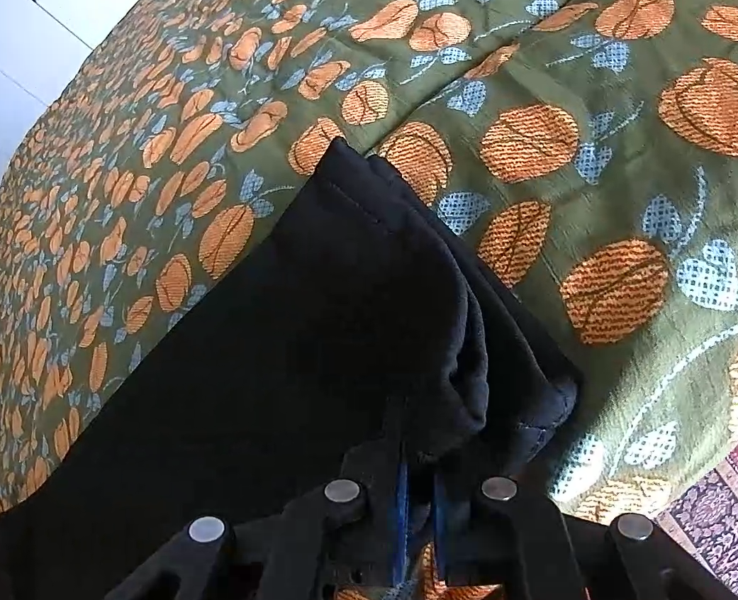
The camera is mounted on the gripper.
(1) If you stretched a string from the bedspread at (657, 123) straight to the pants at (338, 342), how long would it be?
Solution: Approx. 5.0 inches.
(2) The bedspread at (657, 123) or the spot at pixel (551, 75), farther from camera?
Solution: The spot at pixel (551, 75).
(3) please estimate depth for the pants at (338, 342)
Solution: Approx. 5.7 inches.
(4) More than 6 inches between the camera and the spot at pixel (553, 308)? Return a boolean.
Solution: False
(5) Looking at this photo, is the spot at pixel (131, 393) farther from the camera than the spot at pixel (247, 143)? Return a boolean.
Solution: False
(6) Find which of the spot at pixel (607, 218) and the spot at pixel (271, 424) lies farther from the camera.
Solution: The spot at pixel (271, 424).
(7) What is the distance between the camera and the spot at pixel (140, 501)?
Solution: Approx. 6.8 inches.
